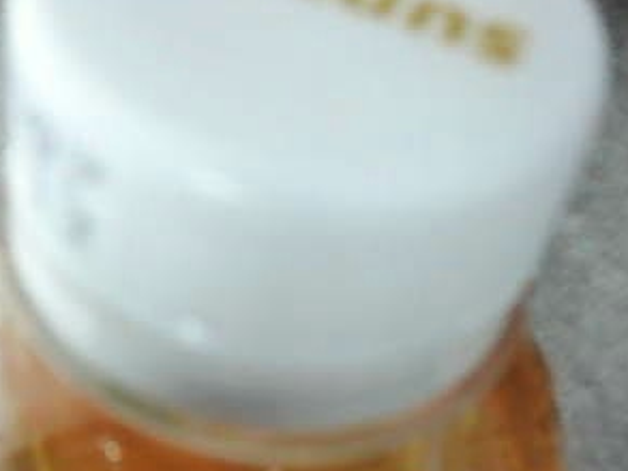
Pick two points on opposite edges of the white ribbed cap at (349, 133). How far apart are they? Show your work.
True size ≈ 13.4 cm
Edge pixels: (9, 133), (590, 133)
Size in pixels = 590 − 9 = 581 px
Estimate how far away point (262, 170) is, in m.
0.192
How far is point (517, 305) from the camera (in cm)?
26.6
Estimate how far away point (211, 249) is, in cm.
21.5
